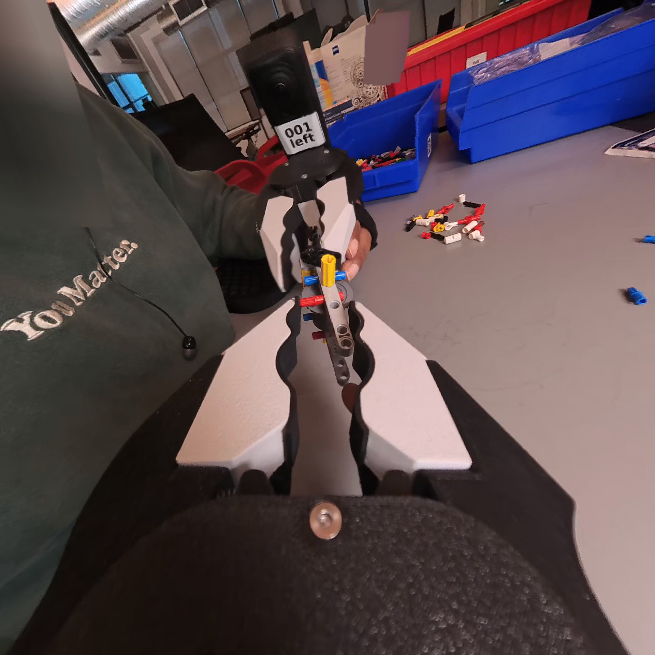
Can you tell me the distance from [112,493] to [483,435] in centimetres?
8.5

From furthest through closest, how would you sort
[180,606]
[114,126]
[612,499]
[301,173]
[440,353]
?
[114,126]
[301,173]
[440,353]
[612,499]
[180,606]

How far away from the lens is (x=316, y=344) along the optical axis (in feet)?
0.870

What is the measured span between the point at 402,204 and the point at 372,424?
42.8 centimetres

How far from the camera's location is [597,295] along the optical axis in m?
0.202

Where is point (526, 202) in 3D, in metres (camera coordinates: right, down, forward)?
(0.231, -0.144, 0.318)

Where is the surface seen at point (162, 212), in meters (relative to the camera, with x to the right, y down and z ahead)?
(-0.174, -0.122, 0.290)

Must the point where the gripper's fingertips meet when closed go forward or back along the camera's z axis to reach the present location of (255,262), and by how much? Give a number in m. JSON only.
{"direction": "forward", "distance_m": 0.256}

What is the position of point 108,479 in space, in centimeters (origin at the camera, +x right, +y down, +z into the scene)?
(-4.7, 3.3, 5.9)

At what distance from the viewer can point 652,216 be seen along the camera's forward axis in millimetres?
240

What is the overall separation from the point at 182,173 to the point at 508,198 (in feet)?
1.381

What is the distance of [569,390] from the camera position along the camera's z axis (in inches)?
6.43

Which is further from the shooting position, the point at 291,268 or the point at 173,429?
the point at 291,268

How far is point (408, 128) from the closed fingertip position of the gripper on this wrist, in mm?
637

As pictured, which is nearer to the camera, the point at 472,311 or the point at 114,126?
the point at 472,311

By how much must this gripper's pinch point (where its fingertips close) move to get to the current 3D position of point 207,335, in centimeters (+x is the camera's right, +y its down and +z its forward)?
(-12.6, 2.2, 13.5)

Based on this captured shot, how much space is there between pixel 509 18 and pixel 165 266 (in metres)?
0.800

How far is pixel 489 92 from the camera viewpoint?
375 mm

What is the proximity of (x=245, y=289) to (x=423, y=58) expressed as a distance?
2.186ft

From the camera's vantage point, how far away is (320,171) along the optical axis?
0.765 ft

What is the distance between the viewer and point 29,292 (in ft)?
0.561

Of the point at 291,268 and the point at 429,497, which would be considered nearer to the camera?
the point at 429,497

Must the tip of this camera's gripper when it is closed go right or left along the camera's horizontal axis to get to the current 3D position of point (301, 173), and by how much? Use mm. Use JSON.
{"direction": "left", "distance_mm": 23}

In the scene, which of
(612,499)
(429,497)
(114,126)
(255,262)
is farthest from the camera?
(255,262)

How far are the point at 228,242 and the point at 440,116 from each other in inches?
22.52

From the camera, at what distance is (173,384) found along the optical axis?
0.237 metres

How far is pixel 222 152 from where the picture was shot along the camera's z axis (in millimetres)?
1161
